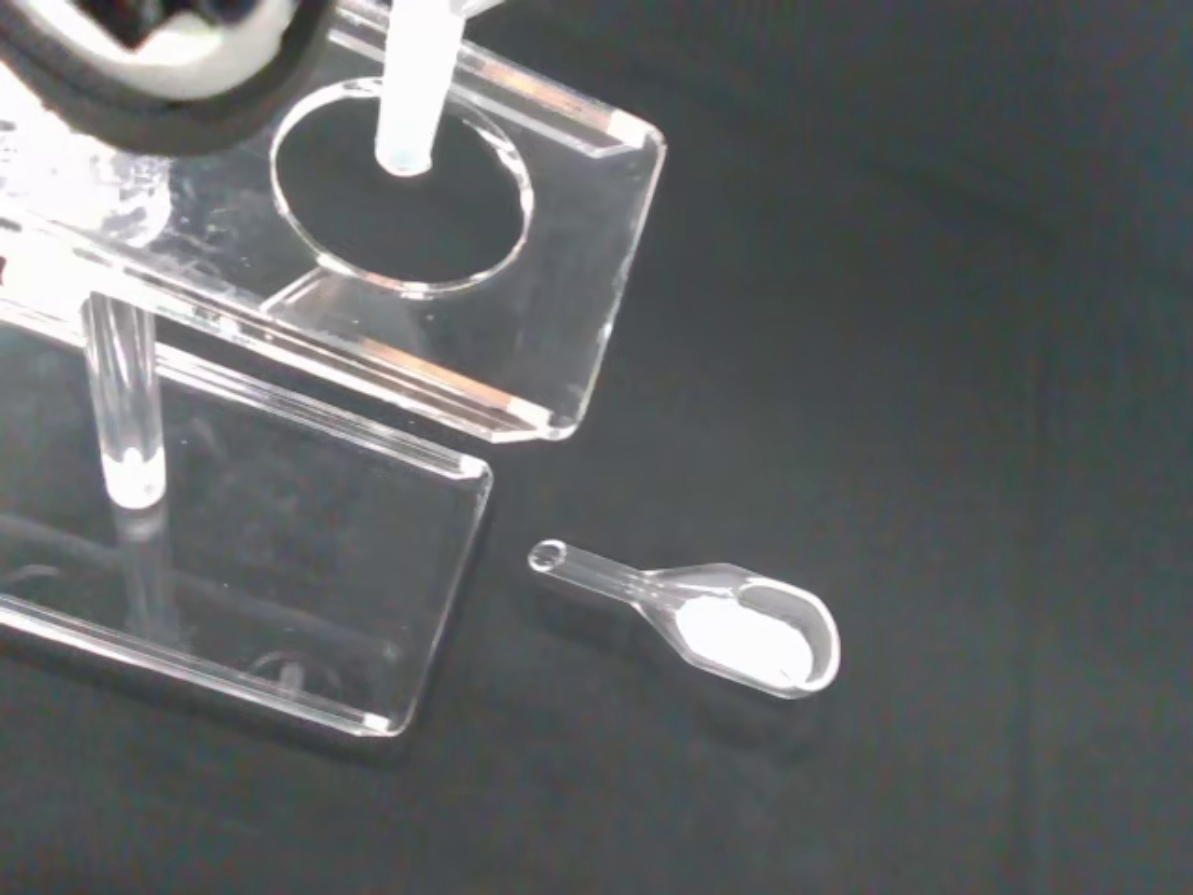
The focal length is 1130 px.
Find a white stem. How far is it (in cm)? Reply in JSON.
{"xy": [409, 84], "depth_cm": 19.0}
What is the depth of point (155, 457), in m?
0.319
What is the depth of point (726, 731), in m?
0.364
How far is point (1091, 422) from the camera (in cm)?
47.1
